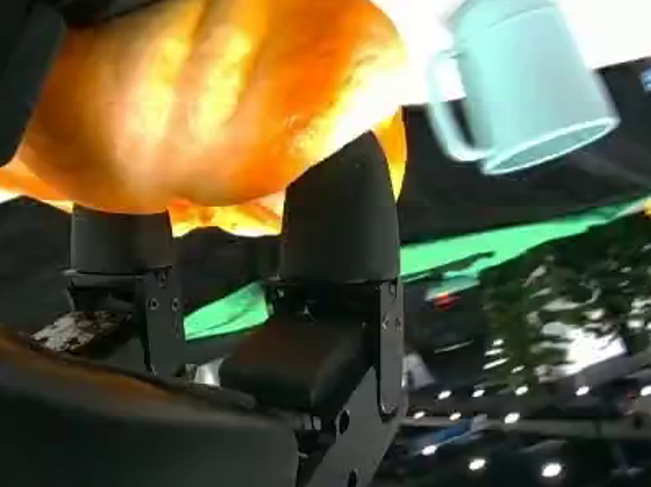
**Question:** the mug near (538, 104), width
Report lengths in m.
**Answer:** 0.087

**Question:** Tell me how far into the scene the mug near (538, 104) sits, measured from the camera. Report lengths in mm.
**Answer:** 343

